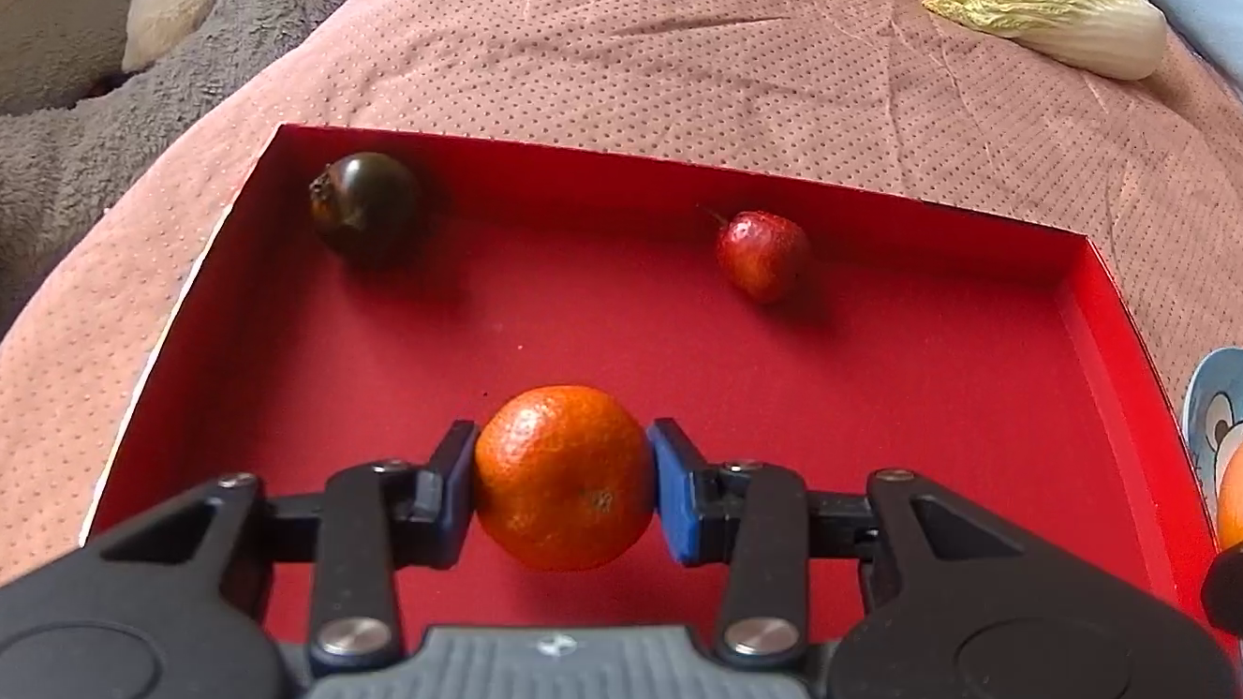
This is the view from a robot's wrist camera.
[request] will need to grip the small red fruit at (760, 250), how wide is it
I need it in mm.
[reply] 30mm
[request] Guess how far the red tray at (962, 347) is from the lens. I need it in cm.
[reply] 23.2cm
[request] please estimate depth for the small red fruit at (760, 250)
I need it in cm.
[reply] 22.2cm
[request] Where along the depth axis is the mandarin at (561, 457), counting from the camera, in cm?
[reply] 12.8cm
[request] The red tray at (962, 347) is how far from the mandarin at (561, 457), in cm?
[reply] 18.5cm
